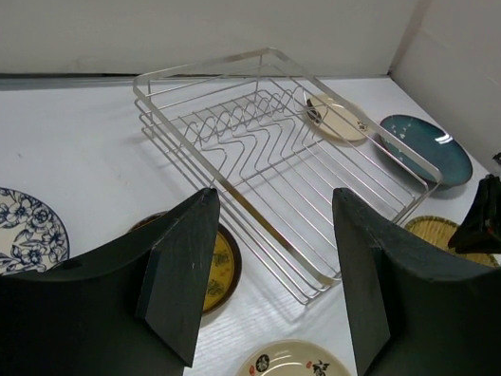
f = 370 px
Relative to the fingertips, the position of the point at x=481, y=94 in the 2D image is higher.
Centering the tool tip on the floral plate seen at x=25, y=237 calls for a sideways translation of 29 centimetres to the left.
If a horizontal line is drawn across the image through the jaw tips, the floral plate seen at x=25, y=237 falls below it.
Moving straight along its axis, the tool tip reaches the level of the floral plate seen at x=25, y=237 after 11 centimetres.
